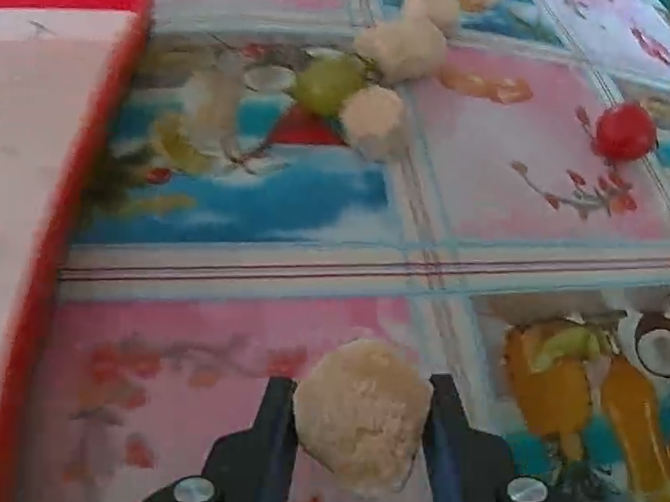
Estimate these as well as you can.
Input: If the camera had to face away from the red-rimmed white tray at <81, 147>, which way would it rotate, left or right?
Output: Right.
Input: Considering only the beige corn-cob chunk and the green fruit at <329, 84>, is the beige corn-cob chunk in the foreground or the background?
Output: The foreground.
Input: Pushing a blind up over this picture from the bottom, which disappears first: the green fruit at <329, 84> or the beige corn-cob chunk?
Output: The beige corn-cob chunk.
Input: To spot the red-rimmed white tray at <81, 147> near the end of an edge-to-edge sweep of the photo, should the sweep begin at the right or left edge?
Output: Right.
